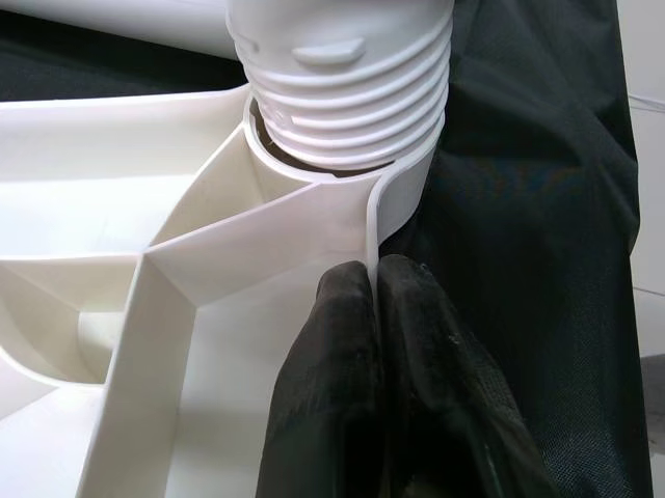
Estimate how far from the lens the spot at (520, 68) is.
Approximately 0.190 metres.
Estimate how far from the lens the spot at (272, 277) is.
Approximately 0.144 metres.
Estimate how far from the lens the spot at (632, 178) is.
Approximately 0.154 metres.
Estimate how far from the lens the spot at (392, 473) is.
Approximately 0.062 metres.
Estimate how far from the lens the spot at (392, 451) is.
Approximately 0.061 metres.
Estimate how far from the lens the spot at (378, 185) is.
Approximately 0.112 metres.
